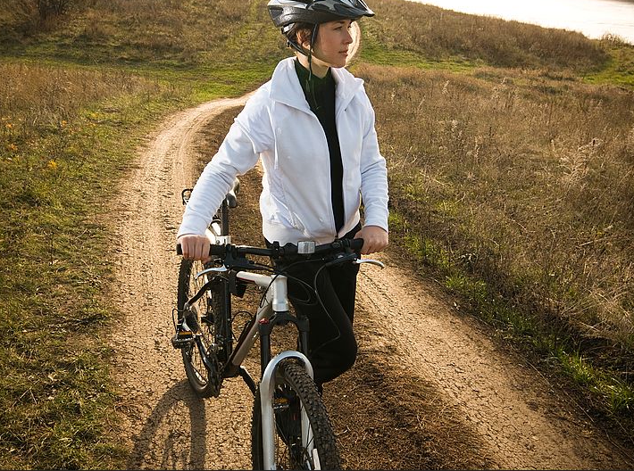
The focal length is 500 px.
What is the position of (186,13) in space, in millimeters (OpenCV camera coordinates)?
(-7572, -12813, 28755)

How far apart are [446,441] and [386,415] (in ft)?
1.58

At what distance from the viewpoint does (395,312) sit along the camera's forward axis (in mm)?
5463

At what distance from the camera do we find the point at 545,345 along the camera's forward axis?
16.0 ft

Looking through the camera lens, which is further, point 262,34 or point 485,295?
point 262,34

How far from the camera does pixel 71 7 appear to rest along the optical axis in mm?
26993

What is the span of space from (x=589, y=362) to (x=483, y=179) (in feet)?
16.5

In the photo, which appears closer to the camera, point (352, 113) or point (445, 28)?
point (352, 113)

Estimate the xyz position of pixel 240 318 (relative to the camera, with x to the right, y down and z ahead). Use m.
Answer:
(-0.80, 0.87, 5.21)

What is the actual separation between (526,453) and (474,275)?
2697 mm

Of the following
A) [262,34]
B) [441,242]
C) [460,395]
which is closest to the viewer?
[460,395]

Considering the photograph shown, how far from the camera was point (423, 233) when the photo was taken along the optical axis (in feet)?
23.8

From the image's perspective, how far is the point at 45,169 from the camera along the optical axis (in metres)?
8.31

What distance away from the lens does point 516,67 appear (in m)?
27.2

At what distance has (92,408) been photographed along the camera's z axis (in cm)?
375

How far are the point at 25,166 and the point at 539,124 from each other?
11.6 m

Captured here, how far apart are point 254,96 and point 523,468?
3.10 metres

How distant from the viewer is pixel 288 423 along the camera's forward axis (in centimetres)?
238

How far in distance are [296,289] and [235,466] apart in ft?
5.15

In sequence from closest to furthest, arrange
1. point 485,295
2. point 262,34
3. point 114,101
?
1. point 485,295
2. point 114,101
3. point 262,34

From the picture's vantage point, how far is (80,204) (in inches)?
290

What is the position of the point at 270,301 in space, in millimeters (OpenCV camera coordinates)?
(-233, 324, 2464)
